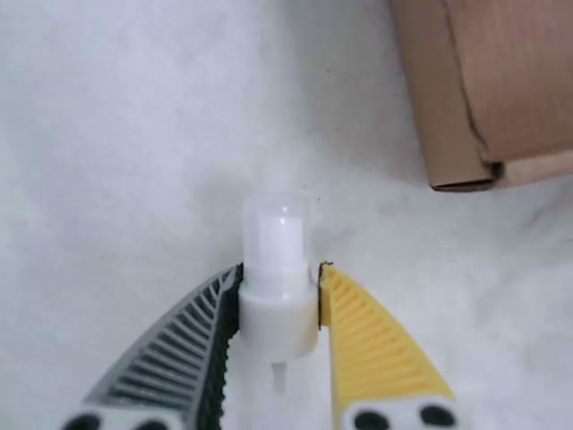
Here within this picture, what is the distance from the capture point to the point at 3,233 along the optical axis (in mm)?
154

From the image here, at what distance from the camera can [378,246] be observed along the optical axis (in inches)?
5.42

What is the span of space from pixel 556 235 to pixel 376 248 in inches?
2.26

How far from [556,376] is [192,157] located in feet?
0.470

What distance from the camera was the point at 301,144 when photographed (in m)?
0.141

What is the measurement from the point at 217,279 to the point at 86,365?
71mm

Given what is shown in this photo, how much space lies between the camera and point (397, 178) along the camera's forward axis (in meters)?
0.137

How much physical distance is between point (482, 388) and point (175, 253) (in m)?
0.114

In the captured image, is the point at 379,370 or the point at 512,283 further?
the point at 512,283

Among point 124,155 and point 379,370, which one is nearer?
point 379,370

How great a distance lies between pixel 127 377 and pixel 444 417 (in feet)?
0.205

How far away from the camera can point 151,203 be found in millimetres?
146

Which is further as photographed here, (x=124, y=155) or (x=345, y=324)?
(x=124, y=155)

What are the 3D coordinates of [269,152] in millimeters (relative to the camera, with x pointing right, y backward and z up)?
(-6, -142, 22)

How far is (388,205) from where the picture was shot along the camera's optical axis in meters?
0.138

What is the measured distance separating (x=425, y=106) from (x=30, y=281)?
0.152 metres

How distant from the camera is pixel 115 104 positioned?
0.487ft

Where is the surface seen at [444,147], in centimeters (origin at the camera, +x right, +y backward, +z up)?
(4.3, -11.2, 1.9)

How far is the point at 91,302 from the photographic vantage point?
5.87 inches

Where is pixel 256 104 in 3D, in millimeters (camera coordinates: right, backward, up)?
(-11, -143, 40)

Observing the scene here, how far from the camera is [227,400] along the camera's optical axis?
145mm
